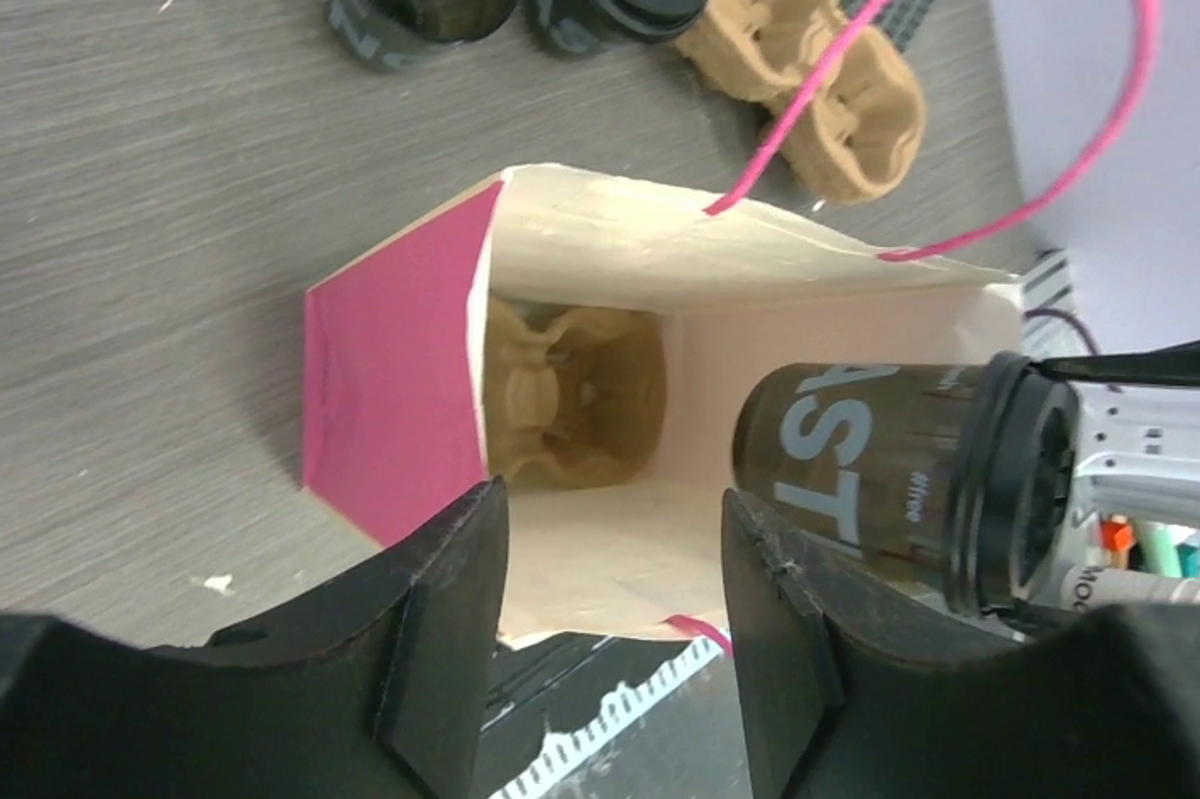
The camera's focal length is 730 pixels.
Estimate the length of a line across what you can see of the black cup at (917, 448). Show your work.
Actual size ≈ 11.1 cm
Edges: (768, 376), (1061, 519)
Size in the image = √((1061 − 768)² + (519 − 376)²) = 326 px
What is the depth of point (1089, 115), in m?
0.696
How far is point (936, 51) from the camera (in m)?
0.651
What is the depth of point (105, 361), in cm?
34.5
